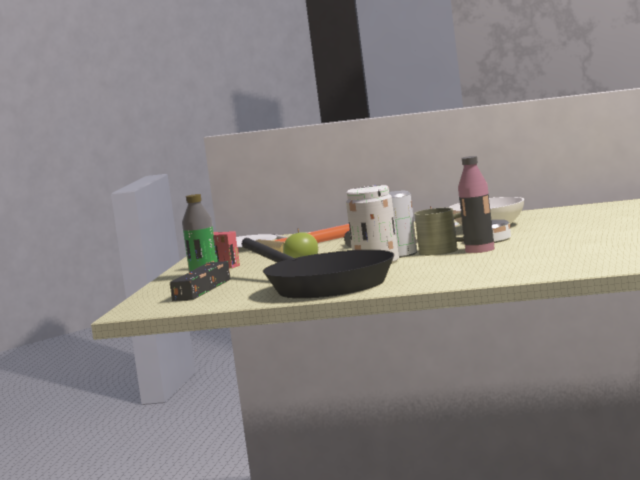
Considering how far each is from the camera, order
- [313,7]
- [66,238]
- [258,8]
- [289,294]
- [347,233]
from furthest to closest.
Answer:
[258,8], [66,238], [313,7], [347,233], [289,294]

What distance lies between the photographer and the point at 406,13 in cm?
763.7

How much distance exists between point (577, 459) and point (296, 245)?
1000 mm

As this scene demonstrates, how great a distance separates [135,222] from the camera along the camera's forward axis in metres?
5.76

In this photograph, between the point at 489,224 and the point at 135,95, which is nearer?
the point at 489,224

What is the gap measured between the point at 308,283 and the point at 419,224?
0.39 meters

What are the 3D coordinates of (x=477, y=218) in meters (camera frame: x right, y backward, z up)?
(0.296, -3.478, 0.040)

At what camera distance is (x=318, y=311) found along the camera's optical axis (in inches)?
125.75

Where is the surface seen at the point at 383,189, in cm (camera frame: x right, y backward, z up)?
(11.9, -347.1, 9.5)

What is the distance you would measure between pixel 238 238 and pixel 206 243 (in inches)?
15.41

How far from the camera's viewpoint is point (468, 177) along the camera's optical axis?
3476 millimetres

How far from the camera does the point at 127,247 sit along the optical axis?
578.0cm

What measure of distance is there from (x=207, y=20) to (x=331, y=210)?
3641 mm

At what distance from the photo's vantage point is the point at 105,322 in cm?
326.9

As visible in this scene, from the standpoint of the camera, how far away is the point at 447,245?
3.53 meters

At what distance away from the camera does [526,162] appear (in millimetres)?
4090

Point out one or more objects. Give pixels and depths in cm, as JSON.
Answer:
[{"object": "jar", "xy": [372, 219], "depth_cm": 346.2}]

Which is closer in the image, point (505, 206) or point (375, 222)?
point (375, 222)
